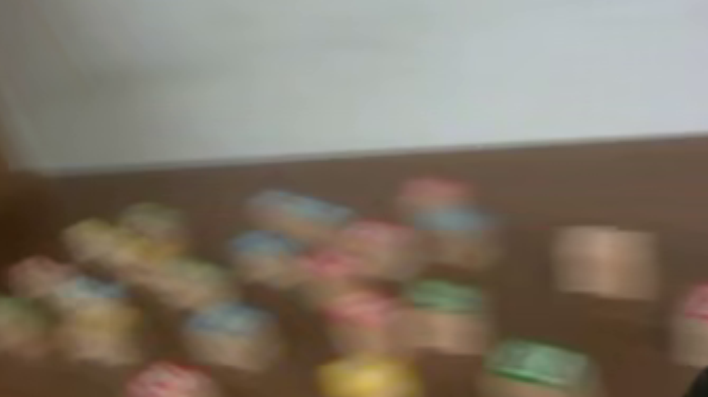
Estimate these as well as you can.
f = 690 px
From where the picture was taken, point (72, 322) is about 59.1 cm away.
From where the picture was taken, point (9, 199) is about 102.1 cm away.
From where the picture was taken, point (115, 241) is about 73.7 cm away.
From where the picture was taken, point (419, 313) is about 46.0 cm away.
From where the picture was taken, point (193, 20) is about 79.4 cm away.
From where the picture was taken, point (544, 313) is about 43.6 cm away.
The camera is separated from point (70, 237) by 78.5 cm.
